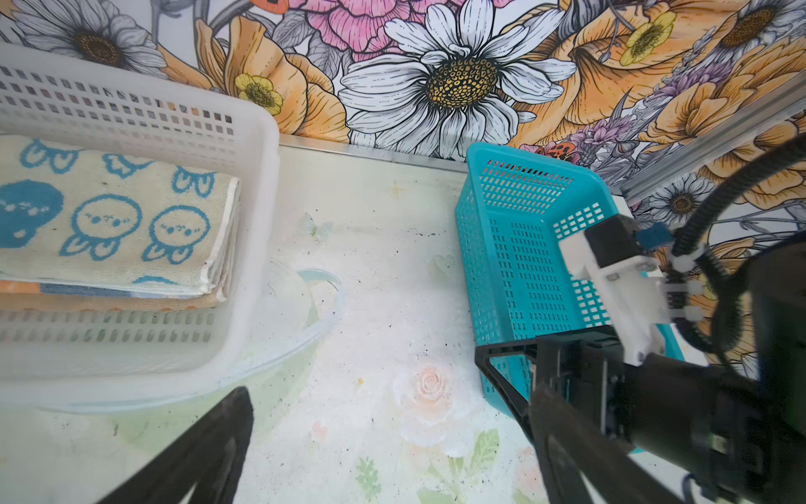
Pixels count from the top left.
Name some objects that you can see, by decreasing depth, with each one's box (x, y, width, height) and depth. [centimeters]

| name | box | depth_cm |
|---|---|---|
| teal plastic basket | [456, 143, 162, 255] | 50.0 |
| white plastic basket | [0, 43, 279, 361] | 33.1 |
| folded towel | [0, 135, 239, 162] | 25.6 |

